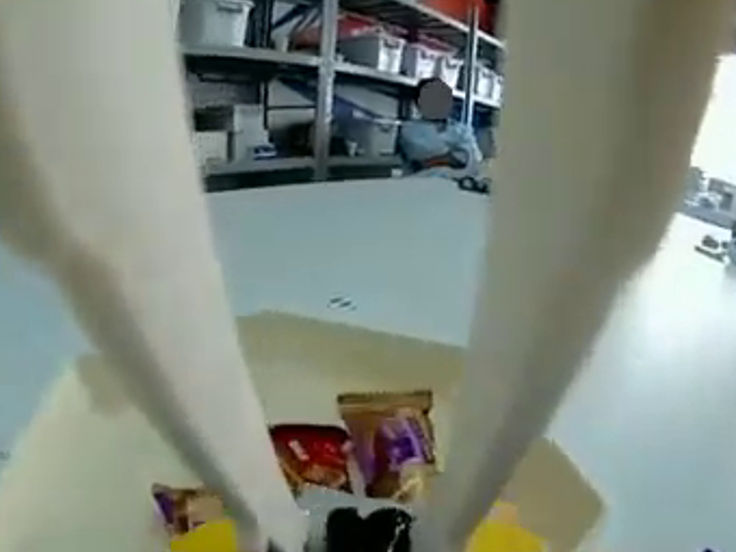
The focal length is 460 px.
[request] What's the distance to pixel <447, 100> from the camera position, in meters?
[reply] 2.27 m
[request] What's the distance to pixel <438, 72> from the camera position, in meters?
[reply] 2.94 m
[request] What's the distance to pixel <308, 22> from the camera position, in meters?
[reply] 2.35 m
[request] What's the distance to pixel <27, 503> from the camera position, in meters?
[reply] 0.10 m
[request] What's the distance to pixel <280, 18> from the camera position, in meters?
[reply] 2.58 m
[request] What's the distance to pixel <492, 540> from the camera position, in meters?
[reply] 0.09 m
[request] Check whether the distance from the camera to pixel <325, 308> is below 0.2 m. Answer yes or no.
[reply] no
